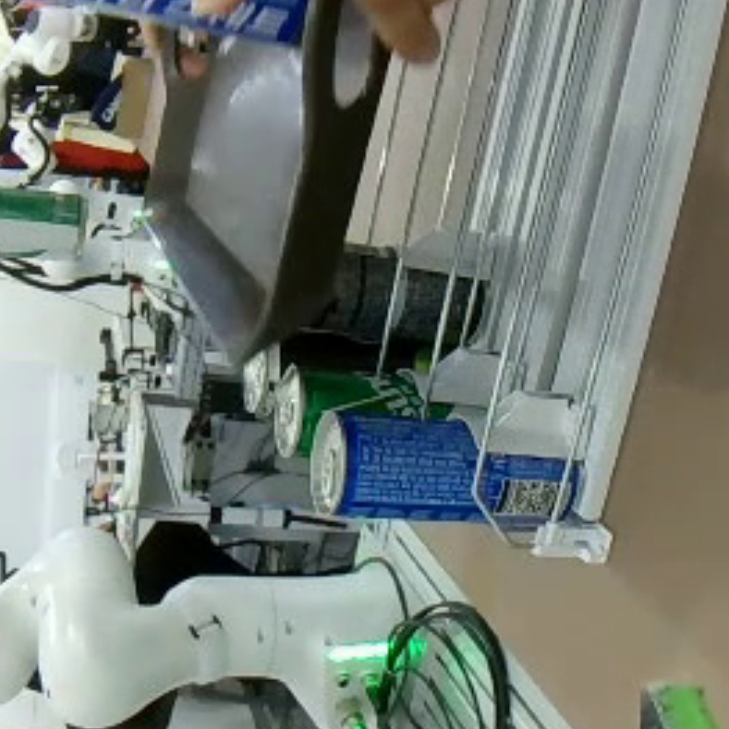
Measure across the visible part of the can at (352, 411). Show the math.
True span ~ 9.7 cm
Edges: (275, 411), (447, 411)
Span in the image = 447 - 275 = 172 px
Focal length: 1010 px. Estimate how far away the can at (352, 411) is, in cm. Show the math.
Distance = focal length * true span / span in the image = 1010 * 9.7 / 172 = 57.0 cm
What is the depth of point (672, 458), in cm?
47.1
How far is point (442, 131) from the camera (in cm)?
75.7
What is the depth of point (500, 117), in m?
0.650
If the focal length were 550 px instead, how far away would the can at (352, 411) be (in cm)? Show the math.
Distance = focal length * true span / span in the image = 550 * 9.7 / 172 = 31.0 cm
